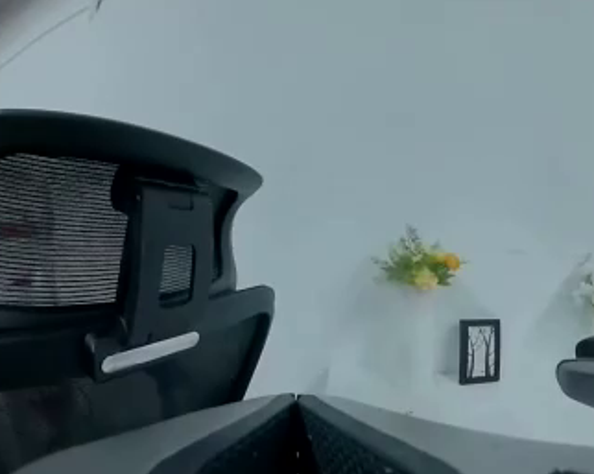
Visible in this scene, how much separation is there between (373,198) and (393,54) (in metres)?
0.406

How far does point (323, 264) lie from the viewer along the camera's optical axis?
68.5cm

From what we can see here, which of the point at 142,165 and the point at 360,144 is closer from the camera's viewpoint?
the point at 142,165

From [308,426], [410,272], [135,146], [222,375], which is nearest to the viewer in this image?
[308,426]

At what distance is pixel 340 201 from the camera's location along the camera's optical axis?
683mm

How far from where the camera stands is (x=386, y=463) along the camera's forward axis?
2.30 inches

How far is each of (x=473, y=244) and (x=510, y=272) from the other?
0.123 m

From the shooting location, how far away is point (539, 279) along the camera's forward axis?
573 mm

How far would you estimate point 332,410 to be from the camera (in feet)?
0.293

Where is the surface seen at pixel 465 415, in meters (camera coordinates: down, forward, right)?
(0.363, 0.457, 0.350)

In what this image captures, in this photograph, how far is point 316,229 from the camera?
2.272 feet

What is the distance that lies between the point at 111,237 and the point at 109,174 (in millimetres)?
51

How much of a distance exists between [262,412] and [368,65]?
81.4 cm

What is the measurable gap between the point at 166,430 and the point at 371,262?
629 mm

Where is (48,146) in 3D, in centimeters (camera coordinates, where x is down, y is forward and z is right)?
(-5.8, 13.4, -15.0)

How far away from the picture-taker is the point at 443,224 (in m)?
0.630

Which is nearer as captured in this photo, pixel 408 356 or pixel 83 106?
pixel 408 356

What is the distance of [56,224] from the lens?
16.4cm

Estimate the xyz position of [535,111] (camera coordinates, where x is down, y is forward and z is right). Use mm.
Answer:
(-346, 583, 630)

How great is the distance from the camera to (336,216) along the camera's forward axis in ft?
2.243

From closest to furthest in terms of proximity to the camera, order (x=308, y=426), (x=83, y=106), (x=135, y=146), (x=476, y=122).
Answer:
(x=308, y=426), (x=135, y=146), (x=476, y=122), (x=83, y=106)

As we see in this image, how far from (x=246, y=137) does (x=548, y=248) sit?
33.38 inches

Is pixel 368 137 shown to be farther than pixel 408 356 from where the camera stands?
Yes
